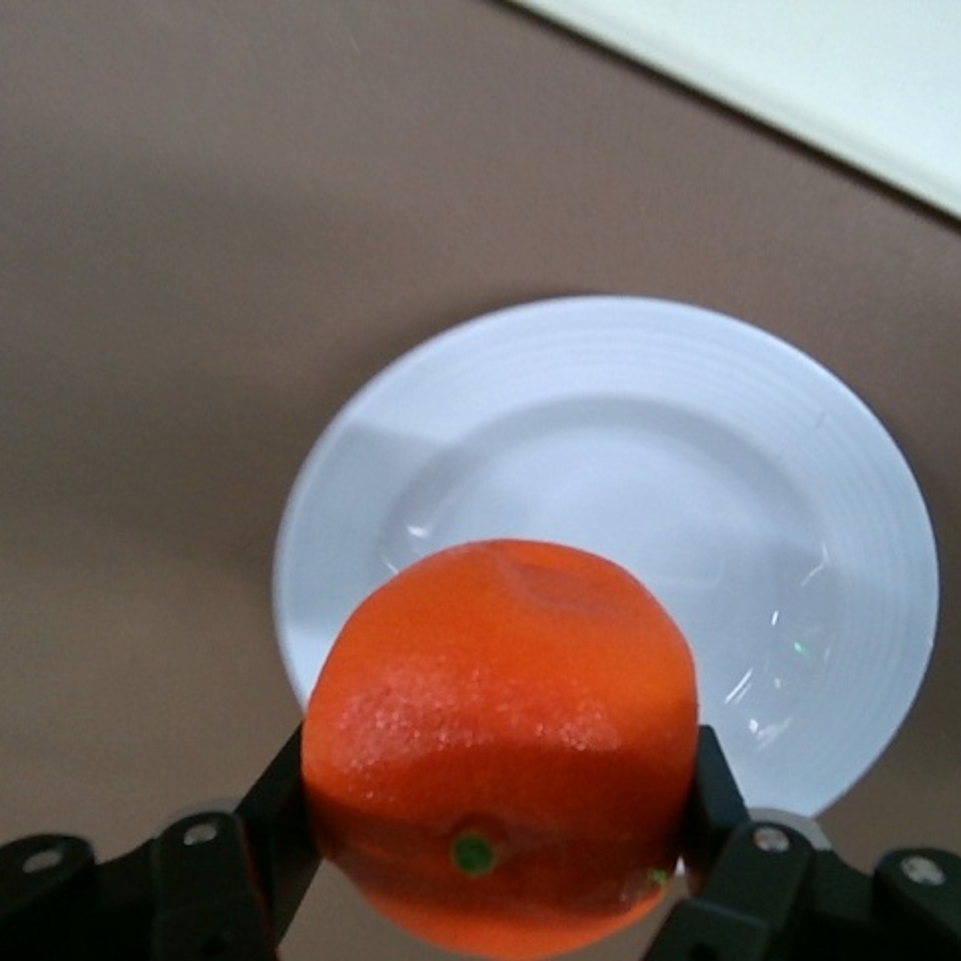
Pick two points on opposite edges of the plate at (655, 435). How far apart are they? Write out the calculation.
True size ≈ 20.5 cm
Edge pixels: (306, 461), (935, 604)
Apparent size = √((935 - 306)² + (604 - 461)²) = 645 px
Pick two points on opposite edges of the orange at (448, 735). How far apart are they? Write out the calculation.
True size ≈ 6.5 cm
Edge pixels: (309, 708), (690, 784)
Apparent size = √((690 - 309)² + (784 - 708)²) = 389 px
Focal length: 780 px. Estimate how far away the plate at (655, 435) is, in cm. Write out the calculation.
Depth = focal length · true size / apparent size = 780 · 20.5 / 645 = 24.8 cm
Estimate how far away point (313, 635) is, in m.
0.26
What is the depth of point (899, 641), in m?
0.25
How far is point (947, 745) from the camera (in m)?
0.30
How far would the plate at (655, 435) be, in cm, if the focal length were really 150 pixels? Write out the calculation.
Depth = focal length · true size / apparent size = 150 · 20.5 / 645 = 4.8 cm
